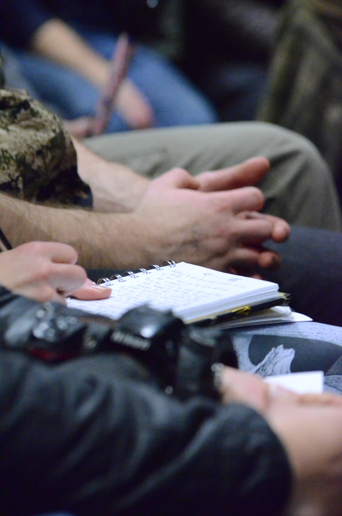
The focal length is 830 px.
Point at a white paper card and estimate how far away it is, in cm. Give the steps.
Pixel: (300, 382)
Opposite edges: (264, 380), (323, 383)
Apparent size = sqrt((323 - 264)^2 + (383 - 380)^2) = 59 px
Actual size ≈ 4.5 cm
Distance = focal length * actual size / apparent size = 830 * 4.5 / 59 = 63.3 cm
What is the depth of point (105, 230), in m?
0.80
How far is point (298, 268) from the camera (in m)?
0.86
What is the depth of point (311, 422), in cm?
57.9
